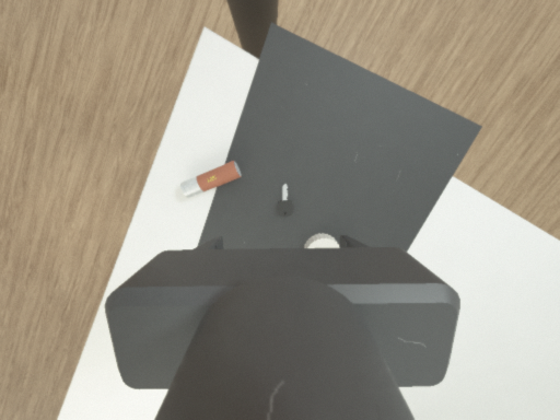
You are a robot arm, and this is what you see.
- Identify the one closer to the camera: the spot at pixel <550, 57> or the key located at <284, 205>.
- the key located at <284, 205>
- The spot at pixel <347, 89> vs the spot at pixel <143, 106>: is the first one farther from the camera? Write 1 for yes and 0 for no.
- 0
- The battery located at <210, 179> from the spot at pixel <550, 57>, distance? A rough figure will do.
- approx. 151 cm
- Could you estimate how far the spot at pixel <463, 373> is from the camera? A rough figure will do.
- approx. 40 cm
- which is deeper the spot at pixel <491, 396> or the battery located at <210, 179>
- the spot at pixel <491, 396>
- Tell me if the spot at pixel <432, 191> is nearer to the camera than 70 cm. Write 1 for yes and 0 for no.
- 1
